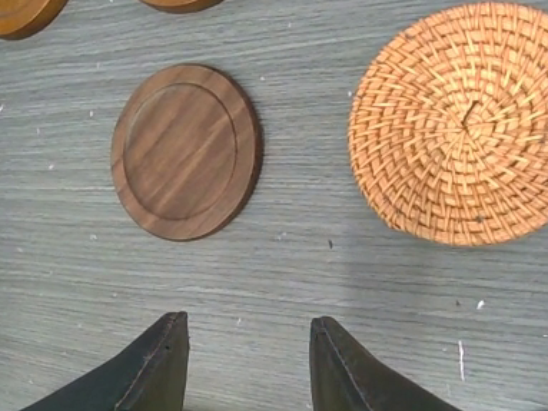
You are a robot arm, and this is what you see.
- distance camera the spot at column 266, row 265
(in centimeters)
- 27.2 cm
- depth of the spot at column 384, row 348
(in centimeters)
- 24.6 cm
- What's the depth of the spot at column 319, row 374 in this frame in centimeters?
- 11.7 cm
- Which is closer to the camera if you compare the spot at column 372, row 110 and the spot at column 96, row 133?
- The spot at column 372, row 110
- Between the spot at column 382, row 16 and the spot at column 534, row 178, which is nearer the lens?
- The spot at column 534, row 178
